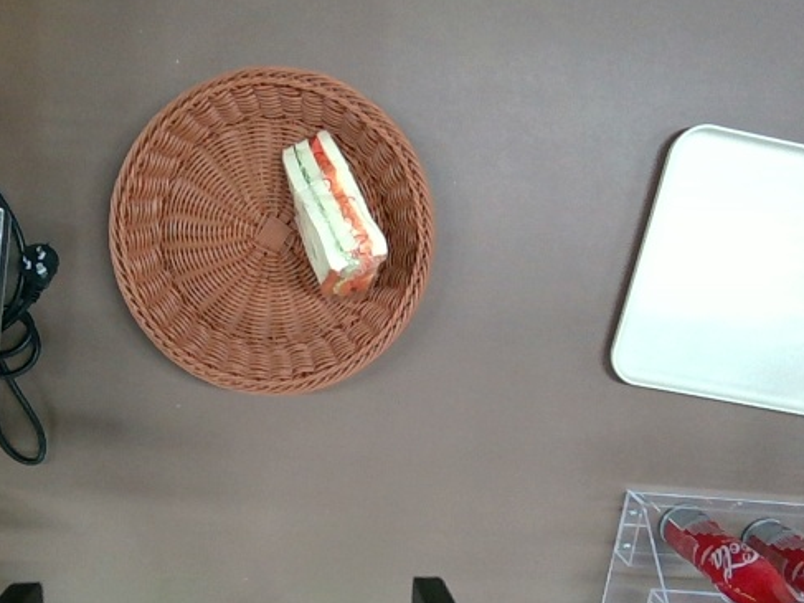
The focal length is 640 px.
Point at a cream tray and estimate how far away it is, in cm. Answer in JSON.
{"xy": [743, 261], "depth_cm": 64.9}
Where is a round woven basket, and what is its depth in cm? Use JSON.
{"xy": [213, 245], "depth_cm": 61.6}
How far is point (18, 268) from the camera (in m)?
0.618
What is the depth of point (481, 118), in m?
0.615
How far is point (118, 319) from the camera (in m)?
0.643
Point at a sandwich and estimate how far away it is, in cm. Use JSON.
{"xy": [334, 215], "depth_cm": 53.4}
